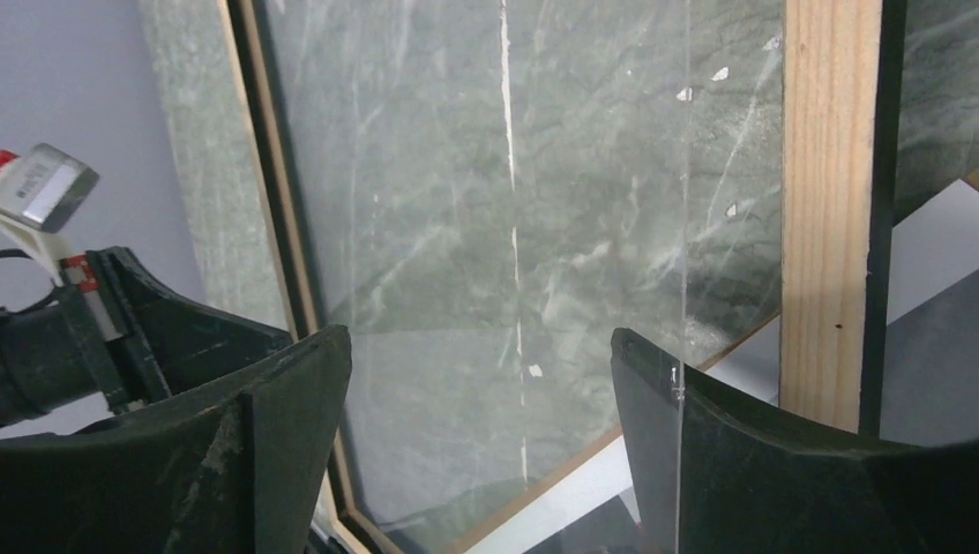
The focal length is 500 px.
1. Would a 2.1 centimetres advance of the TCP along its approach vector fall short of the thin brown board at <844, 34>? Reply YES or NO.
NO.
